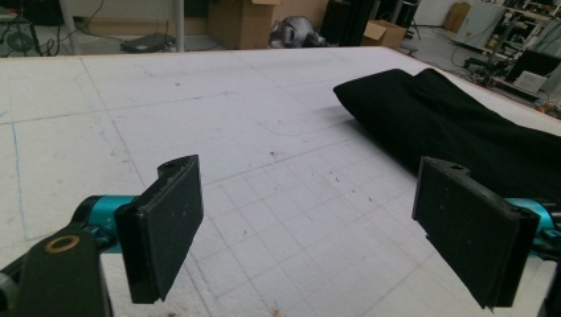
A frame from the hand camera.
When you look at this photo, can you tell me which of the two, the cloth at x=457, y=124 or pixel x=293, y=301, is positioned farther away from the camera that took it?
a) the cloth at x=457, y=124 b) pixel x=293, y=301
a
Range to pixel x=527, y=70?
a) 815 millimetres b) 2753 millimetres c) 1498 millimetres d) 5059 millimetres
b
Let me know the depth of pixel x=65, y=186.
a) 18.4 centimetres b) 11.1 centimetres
a
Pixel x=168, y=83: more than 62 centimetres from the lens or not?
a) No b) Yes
a
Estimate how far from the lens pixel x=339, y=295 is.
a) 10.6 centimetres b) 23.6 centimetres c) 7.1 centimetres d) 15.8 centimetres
d
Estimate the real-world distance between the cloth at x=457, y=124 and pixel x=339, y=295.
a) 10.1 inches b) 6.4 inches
a
